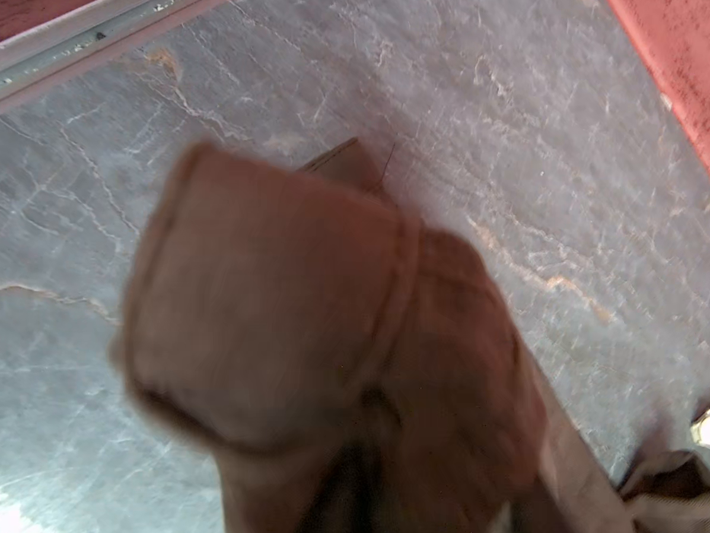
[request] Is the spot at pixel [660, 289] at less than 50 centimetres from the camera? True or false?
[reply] true
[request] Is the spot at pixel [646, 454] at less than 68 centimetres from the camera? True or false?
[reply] true
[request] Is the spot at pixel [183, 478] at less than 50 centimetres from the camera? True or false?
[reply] true
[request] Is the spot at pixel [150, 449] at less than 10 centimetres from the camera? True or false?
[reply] false
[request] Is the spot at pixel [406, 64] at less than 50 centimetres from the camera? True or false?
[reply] true
